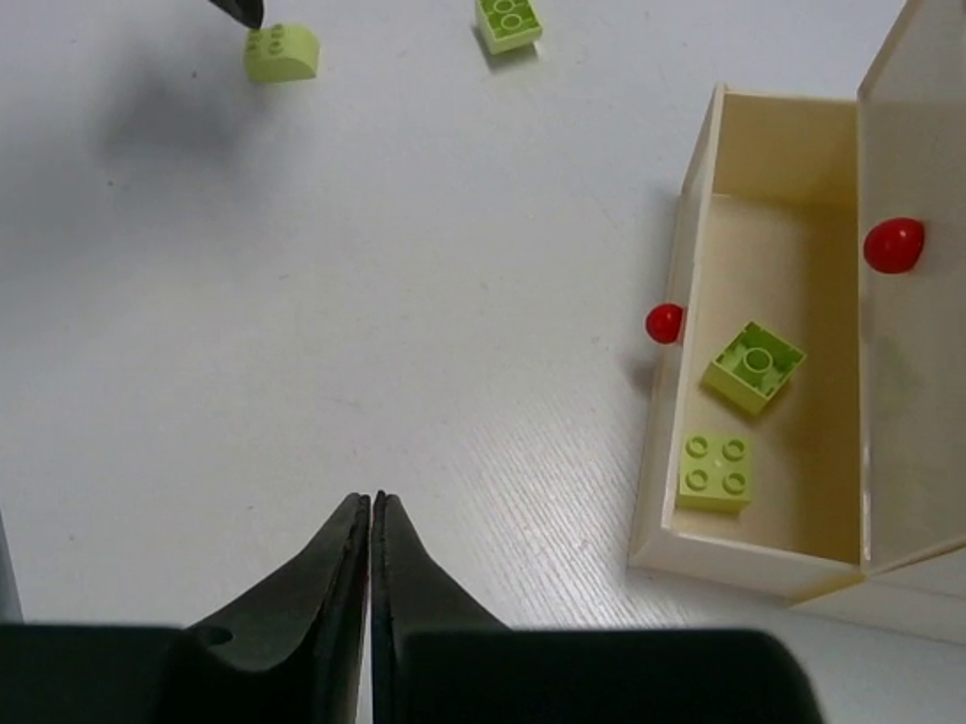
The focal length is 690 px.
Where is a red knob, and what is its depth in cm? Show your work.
Location: (892, 242)
Opposite edges: (894, 219), (894, 272)
Size in pixels = 272 - 219 = 53 px
Real size ≈ 1.8 cm
Depth = focal length × real size / size in pixels = 690 × 1.8 / 53 = 23.4 cm
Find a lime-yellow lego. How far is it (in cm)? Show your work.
Location: (281, 53)
Opposite edges: (244, 52), (318, 52)
Size in pixels = 318 - 244 = 74 px
Real size ≈ 5.1 cm
Depth = focal length × real size / size in pixels = 690 × 5.1 / 74 = 47.6 cm
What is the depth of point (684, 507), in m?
0.328
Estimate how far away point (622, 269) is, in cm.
38.8
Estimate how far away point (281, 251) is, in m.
0.428
